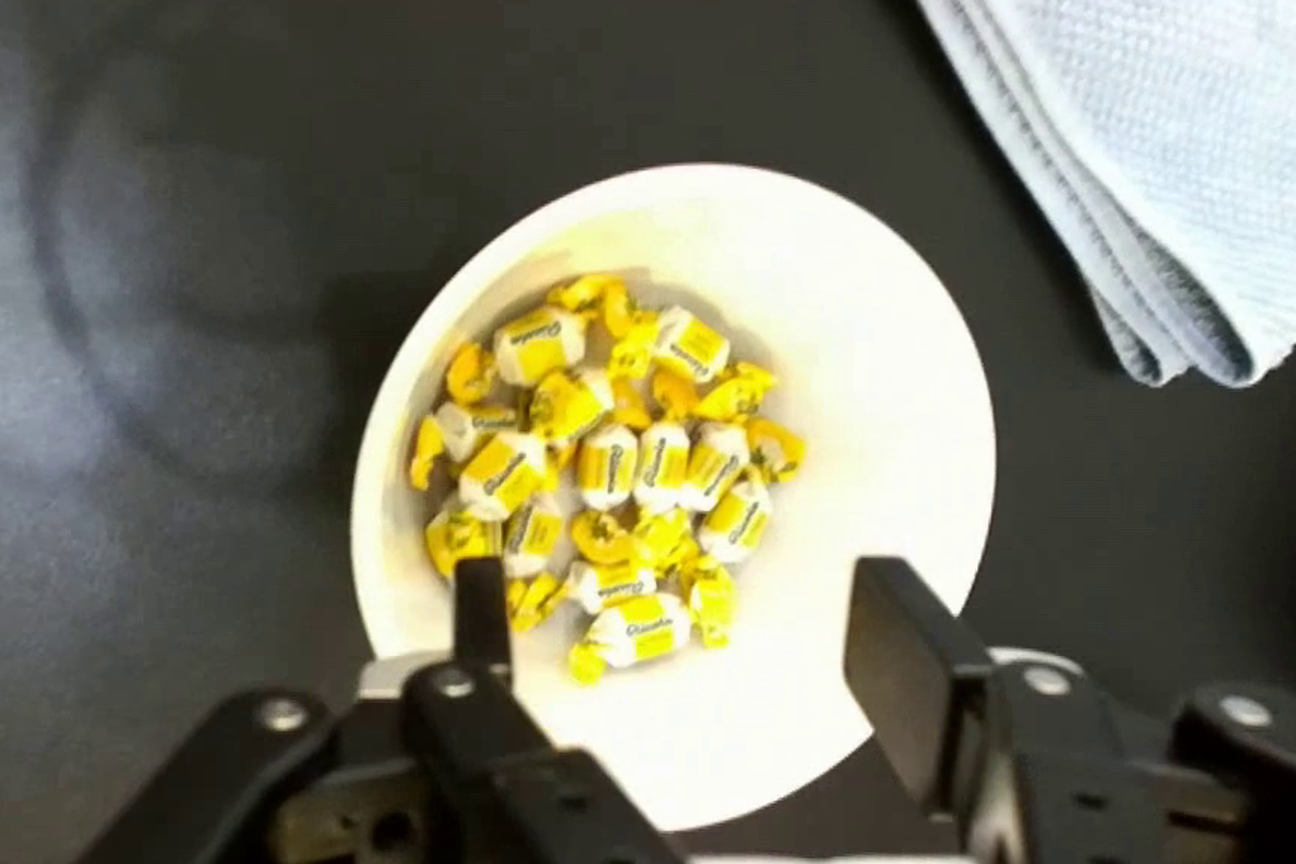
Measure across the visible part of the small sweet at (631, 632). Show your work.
True size ≈ 3.7 cm
Edge pixels: (569, 657), (687, 611)
Size in the image = √((687 − 569)² + (657 − 611)²) = 127 px
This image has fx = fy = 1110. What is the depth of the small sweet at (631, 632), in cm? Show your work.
Distance = focal length × true size ÷ size in the image = 1110 × 3.7 ÷ 127 = 32.3 cm
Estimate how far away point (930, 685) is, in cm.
14.3
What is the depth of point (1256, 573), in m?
0.419
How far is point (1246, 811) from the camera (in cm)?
11.4
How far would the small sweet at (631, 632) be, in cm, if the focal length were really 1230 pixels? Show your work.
Distance = focal length × true size ÷ size in the image = 1230 × 3.7 ÷ 127 = 35.8 cm
